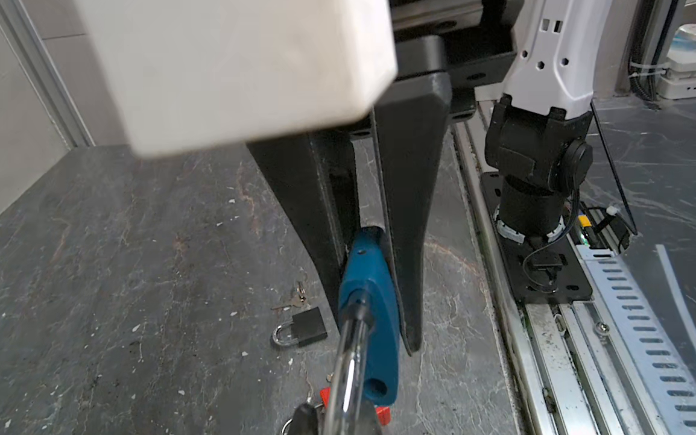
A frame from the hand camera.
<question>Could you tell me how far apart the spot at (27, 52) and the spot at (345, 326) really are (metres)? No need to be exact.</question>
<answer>0.87 metres</answer>
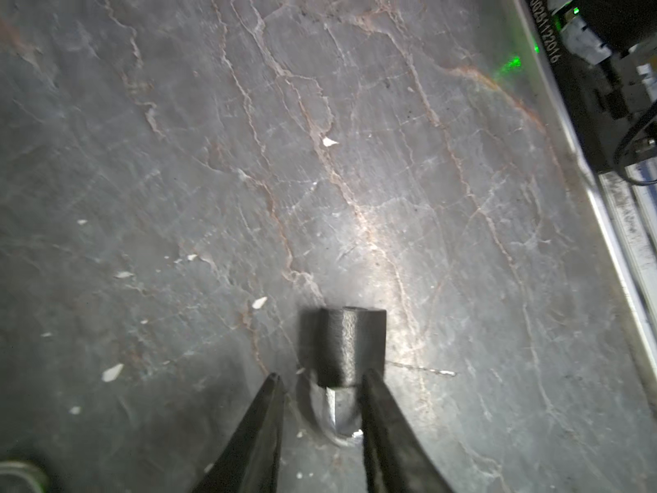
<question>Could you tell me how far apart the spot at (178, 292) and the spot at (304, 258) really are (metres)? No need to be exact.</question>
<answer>0.05 metres</answer>
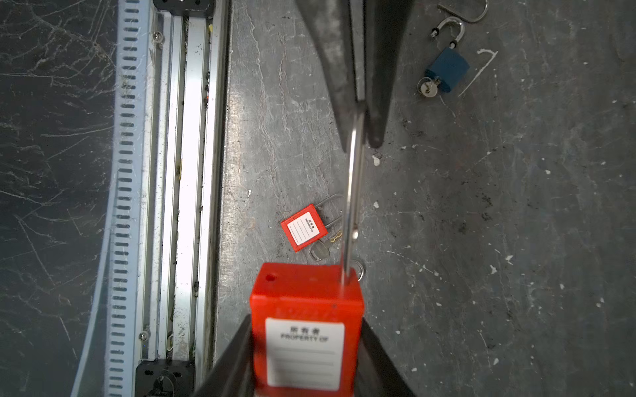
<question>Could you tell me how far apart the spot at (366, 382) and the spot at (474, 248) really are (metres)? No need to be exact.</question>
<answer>0.29 metres</answer>
